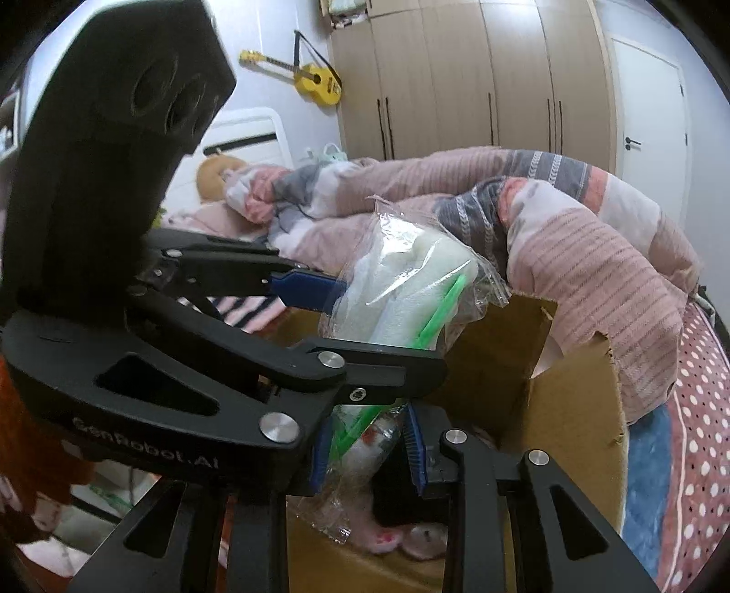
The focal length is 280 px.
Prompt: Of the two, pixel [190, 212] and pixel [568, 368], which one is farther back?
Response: pixel [190, 212]

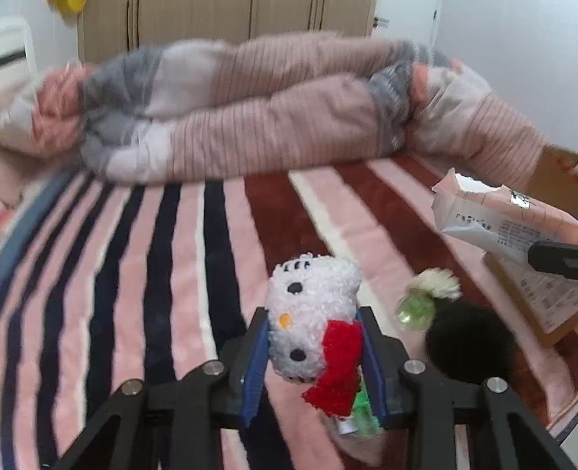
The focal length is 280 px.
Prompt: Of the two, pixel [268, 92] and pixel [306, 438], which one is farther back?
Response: pixel [268, 92]

